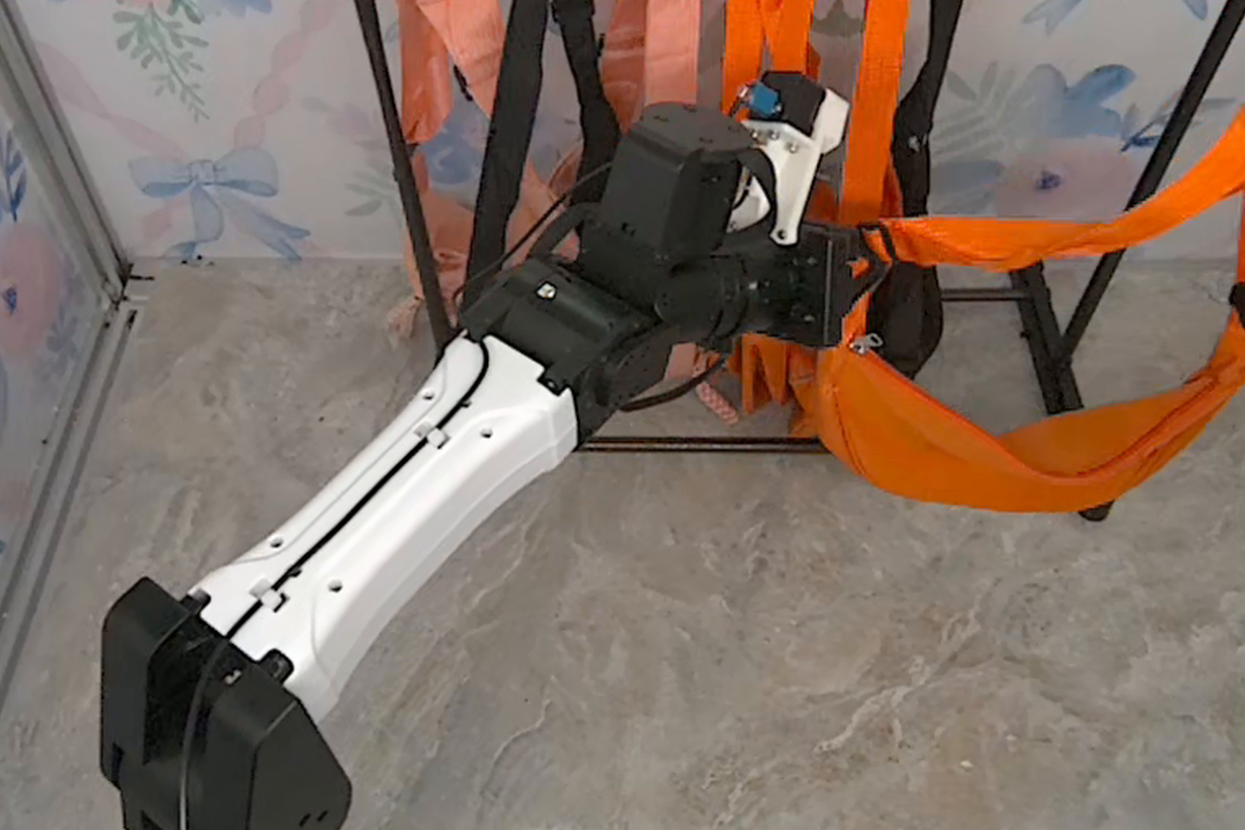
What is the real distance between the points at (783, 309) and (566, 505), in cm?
42.2
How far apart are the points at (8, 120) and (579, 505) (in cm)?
61.1
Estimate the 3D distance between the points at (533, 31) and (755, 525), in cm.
46.4
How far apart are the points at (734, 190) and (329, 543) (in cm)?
26.2
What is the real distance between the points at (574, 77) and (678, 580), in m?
0.417
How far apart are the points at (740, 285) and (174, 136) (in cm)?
71.8
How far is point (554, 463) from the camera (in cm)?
57.3
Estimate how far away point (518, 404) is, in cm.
54.4
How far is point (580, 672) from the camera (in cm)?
95.9
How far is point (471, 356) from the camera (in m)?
0.556
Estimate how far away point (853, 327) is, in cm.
75.8
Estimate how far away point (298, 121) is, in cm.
112.6
